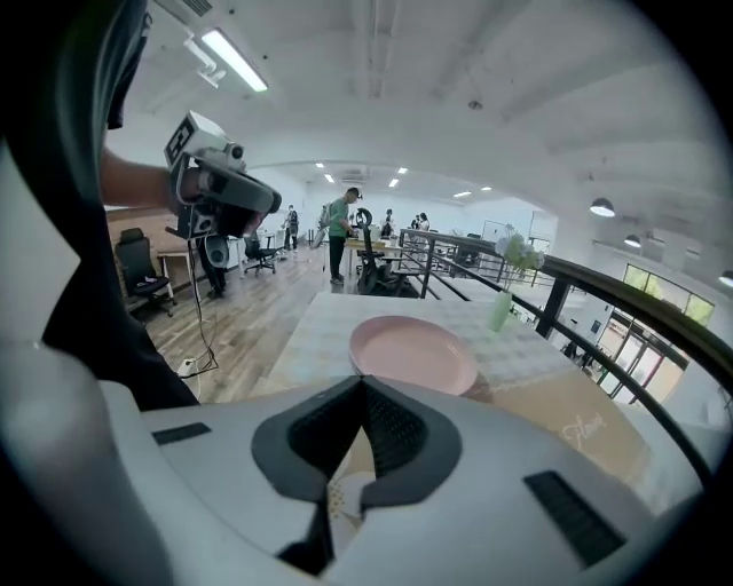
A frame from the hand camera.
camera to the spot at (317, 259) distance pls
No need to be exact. 464 centimeters.
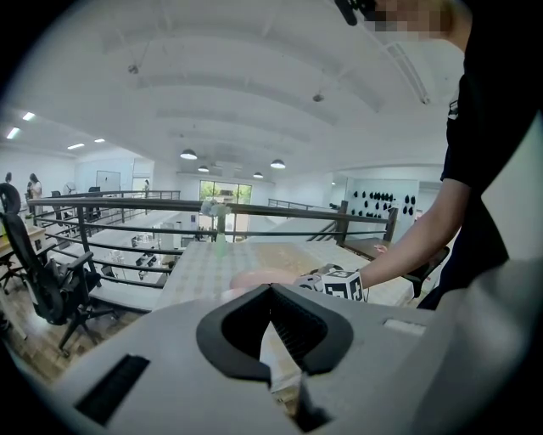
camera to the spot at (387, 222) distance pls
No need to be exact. 187 centimeters.
